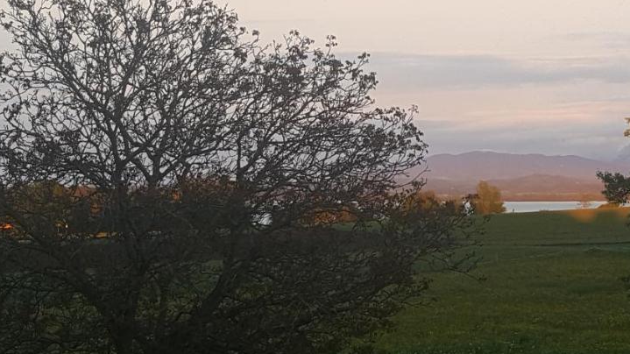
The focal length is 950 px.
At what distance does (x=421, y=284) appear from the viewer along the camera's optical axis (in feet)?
58.0

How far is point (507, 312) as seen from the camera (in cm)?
4827

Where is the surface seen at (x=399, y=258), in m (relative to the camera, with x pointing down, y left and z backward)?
(1.47, -1.51, -16.94)

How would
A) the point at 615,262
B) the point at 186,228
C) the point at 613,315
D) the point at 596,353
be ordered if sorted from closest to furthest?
the point at 186,228, the point at 596,353, the point at 613,315, the point at 615,262

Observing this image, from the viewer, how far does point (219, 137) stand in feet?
56.6

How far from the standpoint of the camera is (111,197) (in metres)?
16.4

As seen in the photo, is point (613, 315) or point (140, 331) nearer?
point (140, 331)

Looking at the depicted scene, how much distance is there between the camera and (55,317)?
54.4 ft

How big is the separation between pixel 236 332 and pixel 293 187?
2.78 meters

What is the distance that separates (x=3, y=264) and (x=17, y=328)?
1.12 m

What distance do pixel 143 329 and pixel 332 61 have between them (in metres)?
6.00

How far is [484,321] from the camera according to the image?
45.3 m

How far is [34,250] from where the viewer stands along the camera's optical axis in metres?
16.1

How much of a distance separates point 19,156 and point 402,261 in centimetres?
691

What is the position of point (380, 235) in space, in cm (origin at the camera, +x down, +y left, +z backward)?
(106, -120, -1725)

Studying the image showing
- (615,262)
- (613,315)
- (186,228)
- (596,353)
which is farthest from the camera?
(615,262)

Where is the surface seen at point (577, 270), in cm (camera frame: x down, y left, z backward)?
(649, -1827, -6472)

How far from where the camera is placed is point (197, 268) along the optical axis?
16272 mm

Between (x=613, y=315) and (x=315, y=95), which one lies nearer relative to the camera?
(x=315, y=95)

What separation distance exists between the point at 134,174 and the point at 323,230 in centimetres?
353

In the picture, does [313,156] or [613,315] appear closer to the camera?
[313,156]

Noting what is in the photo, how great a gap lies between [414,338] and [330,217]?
79.3ft

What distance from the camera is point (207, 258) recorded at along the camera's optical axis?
54.1 ft
